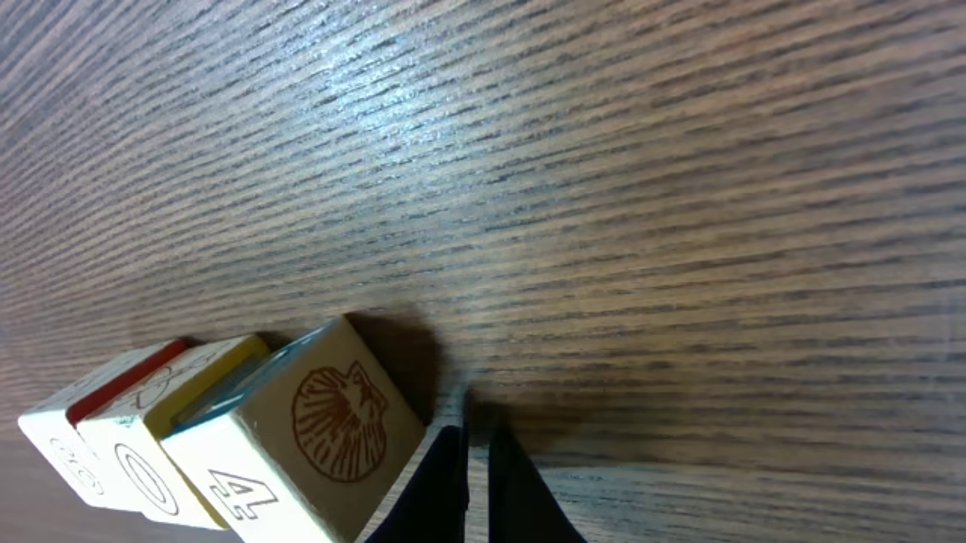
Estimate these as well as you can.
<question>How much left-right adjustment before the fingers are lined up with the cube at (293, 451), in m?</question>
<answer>0.031 metres to the left.</answer>
